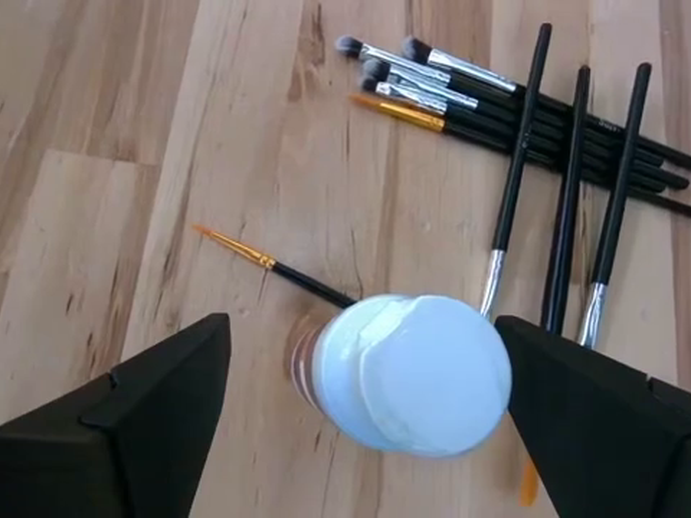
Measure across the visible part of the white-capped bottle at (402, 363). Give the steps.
Real size ~ 2.6 cm
Endpoints: (400, 453), (405, 296)
Apparent size = sqrt((405 - 400)**2 + (453 - 296)**2) = 157 px
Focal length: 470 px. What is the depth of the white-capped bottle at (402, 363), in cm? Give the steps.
Distance from the camera = focal length * real size / apparent size = 470 * 2.6 / 157 = 7.8 cm
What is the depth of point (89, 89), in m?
0.18
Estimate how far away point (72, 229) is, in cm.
17.2
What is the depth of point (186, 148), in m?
0.18
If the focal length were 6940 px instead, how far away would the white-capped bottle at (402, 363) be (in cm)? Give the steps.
Distance from the camera = focal length * real size / apparent size = 6940 * 2.6 / 157 = 114.9 cm
